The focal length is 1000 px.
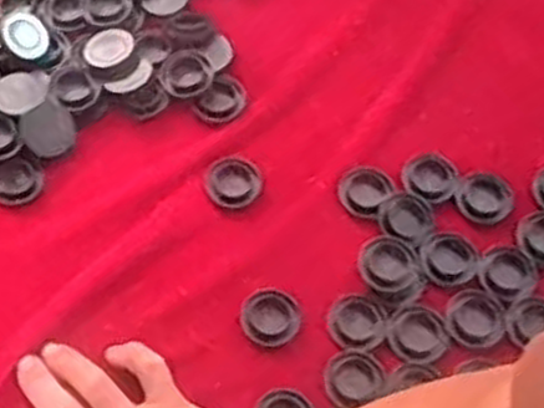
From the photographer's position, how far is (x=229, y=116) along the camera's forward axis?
624 millimetres

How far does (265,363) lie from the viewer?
56.2 centimetres

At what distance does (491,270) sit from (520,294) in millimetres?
21

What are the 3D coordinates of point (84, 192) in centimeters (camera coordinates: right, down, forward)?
(-11.4, -0.7, 60.0)

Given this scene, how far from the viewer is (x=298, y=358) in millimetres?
563

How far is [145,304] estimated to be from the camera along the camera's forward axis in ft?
1.876

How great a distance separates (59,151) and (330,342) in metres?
0.202

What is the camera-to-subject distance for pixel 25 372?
0.544 meters

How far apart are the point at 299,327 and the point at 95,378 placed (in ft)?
0.390

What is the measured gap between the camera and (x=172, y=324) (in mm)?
569

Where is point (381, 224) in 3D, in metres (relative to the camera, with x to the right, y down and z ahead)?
(0.065, 0.012, 0.597)

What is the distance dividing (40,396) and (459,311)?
0.239 metres

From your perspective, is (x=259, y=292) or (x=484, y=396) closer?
(x=484, y=396)

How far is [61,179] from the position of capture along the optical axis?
0.602 metres

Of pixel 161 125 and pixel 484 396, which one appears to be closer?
pixel 484 396

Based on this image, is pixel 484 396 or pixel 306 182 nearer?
pixel 484 396

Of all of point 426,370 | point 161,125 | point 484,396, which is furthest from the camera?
point 161,125

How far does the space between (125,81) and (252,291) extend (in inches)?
6.28

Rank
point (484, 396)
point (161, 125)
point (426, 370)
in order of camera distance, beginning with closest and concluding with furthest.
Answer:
point (484, 396), point (426, 370), point (161, 125)

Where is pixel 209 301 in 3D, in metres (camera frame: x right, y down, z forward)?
(-0.036, 0.056, 0.573)

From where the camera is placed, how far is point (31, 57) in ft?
2.101

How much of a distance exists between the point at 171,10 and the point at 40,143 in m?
0.131

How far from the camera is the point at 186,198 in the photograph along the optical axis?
59.8 cm
